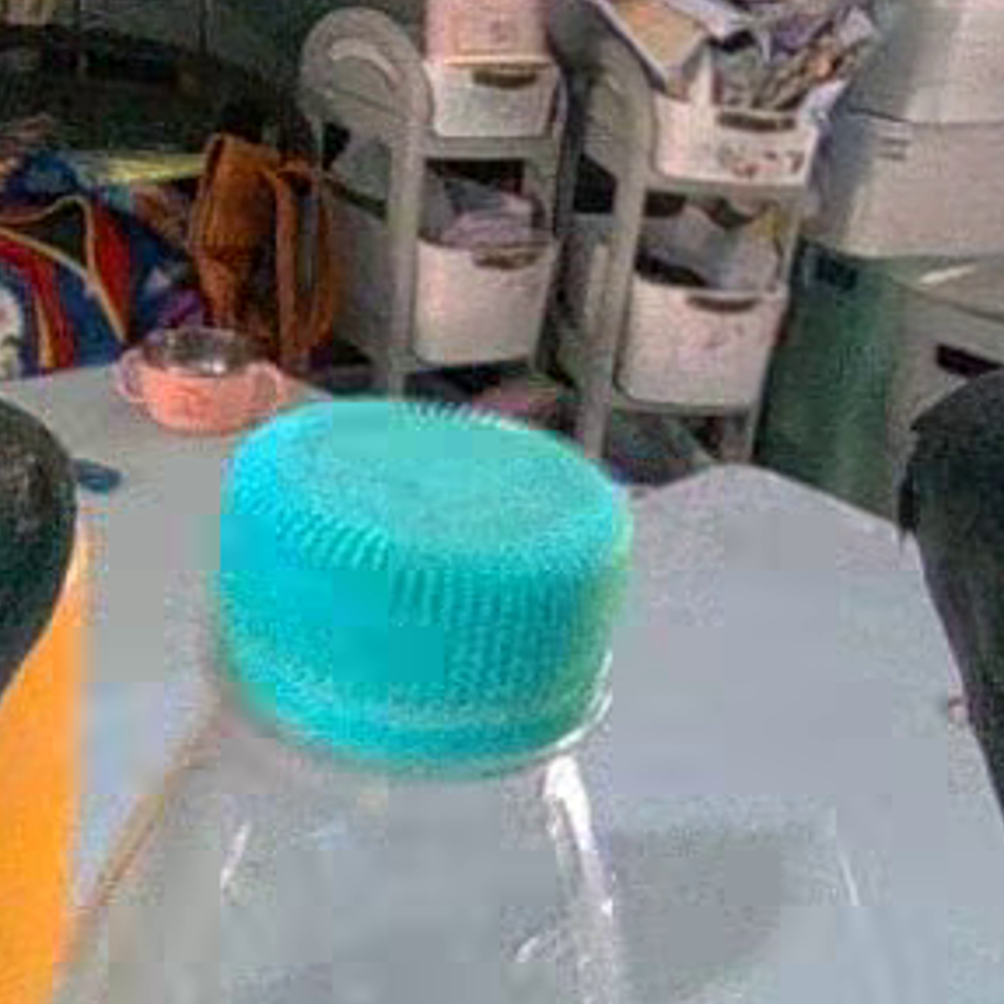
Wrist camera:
camera depth of the ribbed teal cap at 421,582 - 9 centimetres
the ribbed teal cap at 421,582 breadth - 3 centimetres
